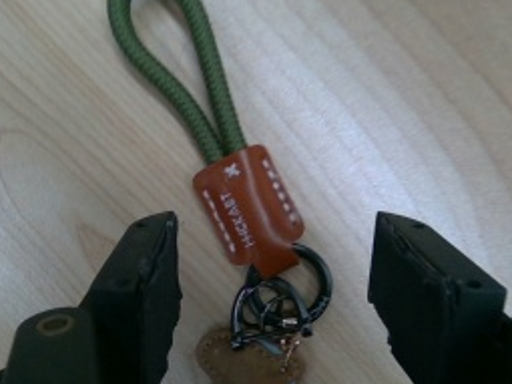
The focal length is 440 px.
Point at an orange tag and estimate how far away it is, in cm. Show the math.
Position in the image: (239, 187)
Endpoints: (225, 158), (280, 269)
Size in the image = √((280 − 225)² + (269 − 158)²) = 124 px
Real size ≈ 3.9 cm
Depth = focal length × real size ÷ size in the image = 440 × 3.9 ÷ 124 = 13.8 cm
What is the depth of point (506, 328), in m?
0.068
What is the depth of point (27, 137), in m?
0.147
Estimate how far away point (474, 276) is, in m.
0.073
